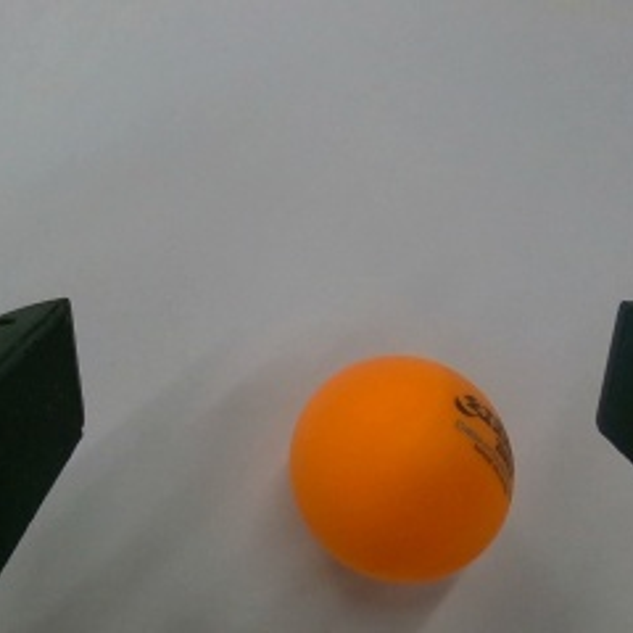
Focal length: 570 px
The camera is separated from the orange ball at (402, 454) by 3.6 in.
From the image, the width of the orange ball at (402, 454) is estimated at 1.5 in.
